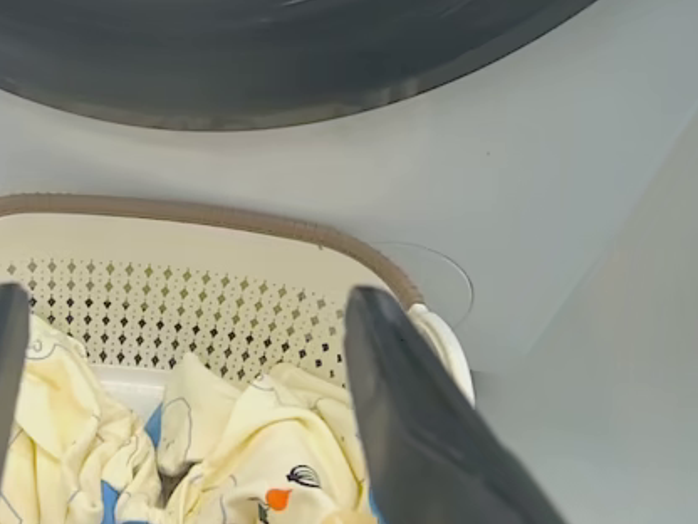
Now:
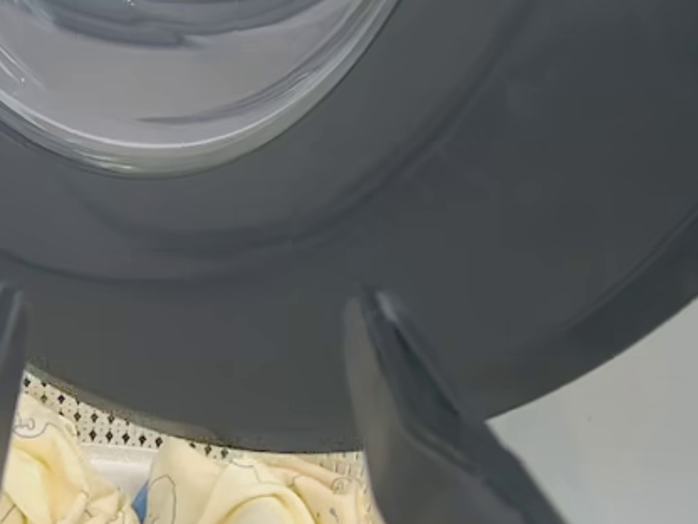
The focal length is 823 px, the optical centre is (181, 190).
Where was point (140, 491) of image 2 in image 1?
[153, 414]
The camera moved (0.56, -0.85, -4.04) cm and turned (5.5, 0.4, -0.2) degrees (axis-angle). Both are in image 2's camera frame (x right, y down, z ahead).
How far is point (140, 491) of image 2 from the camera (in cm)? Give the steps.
Same point in image 1: (153, 414)
Lens distortion: small
With the camera's turn undone = (153, 414) rotated by (-5.5, -0.4, 0.2) degrees = (145, 501)
Shift in y = 501 - 491 = 10 px
Pixels from centre = 501 - 190 = 311 px
Depth = (focal length * move down - pixels from centre * move ahead) / shift = (823 * (-0.85) - 311 * (-4.04)) / 10 = (-699.55 - (-1256.44)) / 10 = 556.89 / 10 = 55.7 cm
